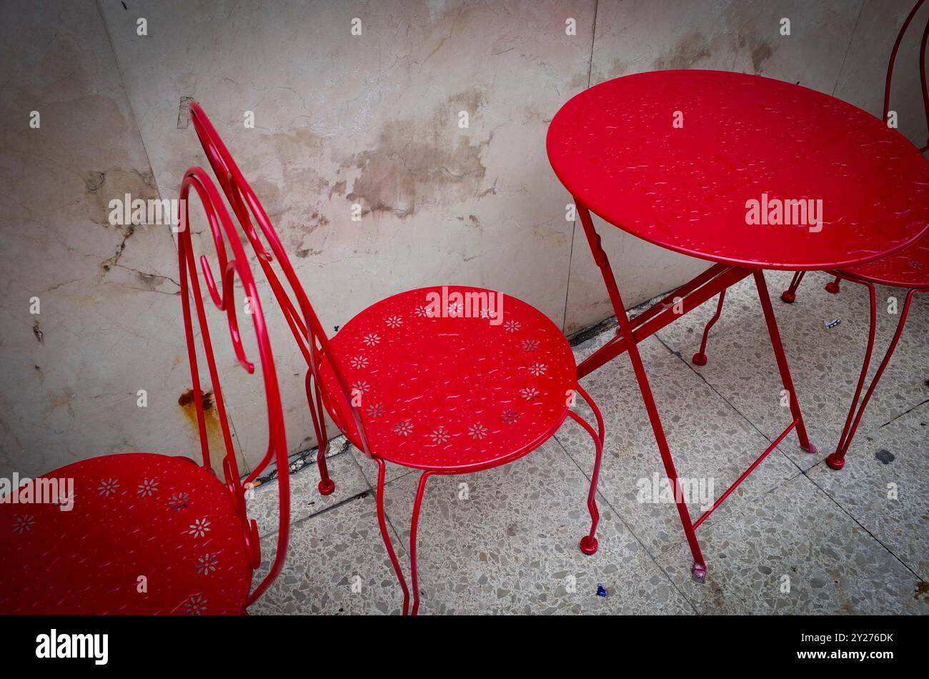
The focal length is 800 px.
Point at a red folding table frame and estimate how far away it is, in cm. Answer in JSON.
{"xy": [663, 319], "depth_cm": 130.8}
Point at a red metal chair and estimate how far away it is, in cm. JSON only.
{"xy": [421, 369], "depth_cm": 121.0}
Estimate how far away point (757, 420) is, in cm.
164.5
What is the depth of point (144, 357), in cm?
129.0
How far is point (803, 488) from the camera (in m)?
1.51
